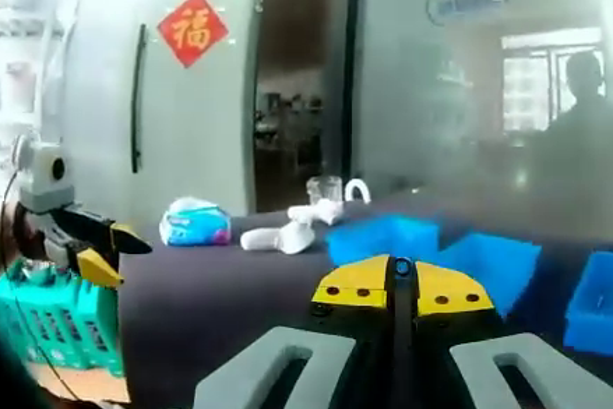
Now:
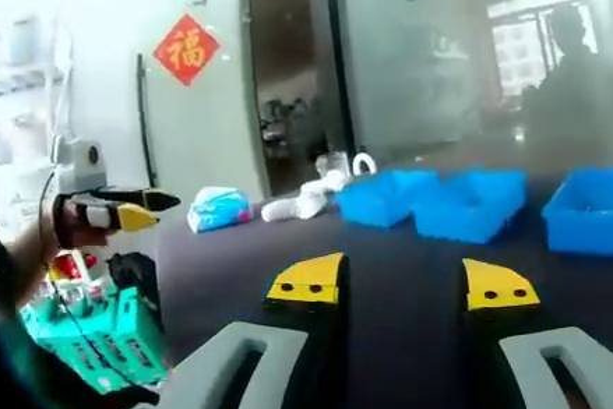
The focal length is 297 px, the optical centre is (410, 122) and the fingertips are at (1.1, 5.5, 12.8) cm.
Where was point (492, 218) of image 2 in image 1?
[501, 299]
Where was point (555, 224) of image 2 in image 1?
[577, 325]
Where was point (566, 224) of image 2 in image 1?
[587, 324]
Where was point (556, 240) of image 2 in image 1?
[576, 339]
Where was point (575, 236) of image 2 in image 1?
[595, 337]
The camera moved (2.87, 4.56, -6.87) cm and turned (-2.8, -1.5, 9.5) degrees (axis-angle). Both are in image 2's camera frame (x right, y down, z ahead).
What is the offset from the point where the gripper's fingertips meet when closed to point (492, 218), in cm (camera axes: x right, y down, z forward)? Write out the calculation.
Same point in image 1: (501, 299)
Lens distortion: too large to triangulate
Depth ≈ 34.3 cm
Right of the camera ≈ 10.0 cm
Down from the camera ≈ 11.9 cm
From the fingertips = (right, down, depth) - fingertips = (10.0, 11.9, 34.3) - (1.1, 5.5, 12.8) = (8.9, 6.4, 21.5) cm
Would closing now pinch that exact spot? no
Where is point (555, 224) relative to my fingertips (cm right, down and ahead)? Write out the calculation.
Same point in image 1: (577, 325)
Lens distortion: too large to triangulate
Depth ≈ 27.6 cm
Right of the camera ≈ 15.3 cm
Down from the camera ≈ 10.8 cm
From the fingertips = (right, down, depth) - fingertips = (15.3, 10.8, 27.6) - (1.1, 5.5, 12.8) = (14.2, 5.3, 14.8) cm
Would closing now pinch that exact spot? no
